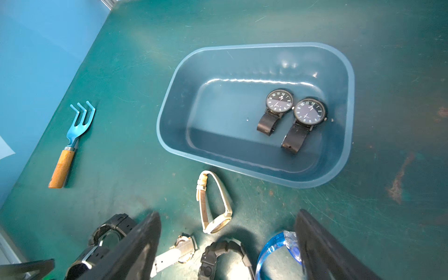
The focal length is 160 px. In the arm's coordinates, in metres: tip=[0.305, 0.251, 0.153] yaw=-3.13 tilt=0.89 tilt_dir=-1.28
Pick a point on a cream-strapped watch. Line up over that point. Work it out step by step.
Cream-strapped watch: at (210, 228)
Spot straight below the gripper: (256, 212)
Gap right in the image ~ -0.055 m
Gap up in the image ~ -0.017 m
Image right, in the arm's axes = (cos(yaw), sin(yaw)) = (cos(-3.13), sin(-3.13)) = (-1.000, -0.012)
Image up, in the arm's axes = (-sin(yaw), cos(yaw)) = (0.012, -1.000)
Move = gap right * image right + gap up * image up = -0.055 * (-1.000, -0.012) + (-0.017) * (0.012, -1.000) = (0.055, 0.018) m
New position = tip + move = (0.305, 0.251) + (0.055, 0.018) = (0.360, 0.269) m
Distance to move = sqrt(0.055**2 + 0.018**2) = 0.058 m
Lined up already (within 0.02 m)? 0.058 >= 0.02, so no
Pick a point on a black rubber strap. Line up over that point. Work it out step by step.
Black rubber strap: at (294, 138)
Spot straight below the gripper: (256, 212)
Gap right in the image ~ 0.060 m
Gap up in the image ~ 0.086 m
Image right, in the arm's axes = (cos(yaw), sin(yaw)) = (cos(-3.13), sin(-3.13)) = (-1.000, -0.012)
Image up, in the arm's axes = (-sin(yaw), cos(yaw)) = (0.012, -1.000)
Move = gap right * image right + gap up * image up = 0.060 * (-1.000, -0.012) + 0.086 * (0.012, -1.000) = (-0.059, -0.087) m
New position = tip + move = (0.305, 0.251) + (-0.059, -0.087) = (0.246, 0.164) m
Distance to move = sqrt((-0.059)**2 + (-0.087)**2) = 0.105 m
Lined up already (within 0.02 m)? 0.105 >= 0.02, so no
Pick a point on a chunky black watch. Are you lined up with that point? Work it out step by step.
Chunky black watch: at (279, 99)
Spot straight below the gripper: (256, 212)
Gap right in the image ~ 0.048 m
Gap up in the image ~ 0.149 m
Image right, in the arm's axes = (cos(yaw), sin(yaw)) = (cos(-3.13), sin(-3.13)) = (-1.000, -0.012)
Image up, in the arm's axes = (-sin(yaw), cos(yaw)) = (0.012, -1.000)
Move = gap right * image right + gap up * image up = 0.048 * (-1.000, -0.012) + 0.149 * (0.012, -1.000) = (-0.046, -0.150) m
New position = tip + move = (0.305, 0.251) + (-0.046, -0.150) = (0.259, 0.101) m
Distance to move = sqrt((-0.046)**2 + (-0.150)**2) = 0.157 m
Lined up (within 0.02 m)? 0.157 >= 0.02, so no
